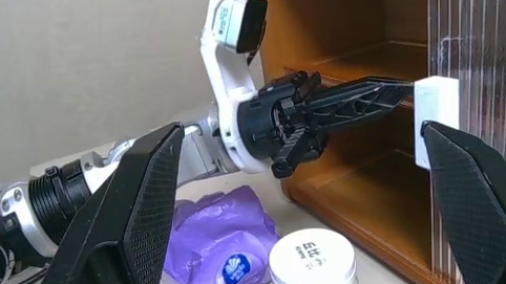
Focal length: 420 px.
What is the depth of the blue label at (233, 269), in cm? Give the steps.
True size ≈ 2.2 cm
Edge pixels: (223, 279), (246, 258)
Size in the image = √((246 − 223)² + (279 − 258)²) = 31 px
Depth = focal length × true size / size in the image = 420 × 2.2 / 31 = 29.8 cm
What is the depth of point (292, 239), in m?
0.26
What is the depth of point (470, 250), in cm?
8.2
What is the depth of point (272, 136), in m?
0.27
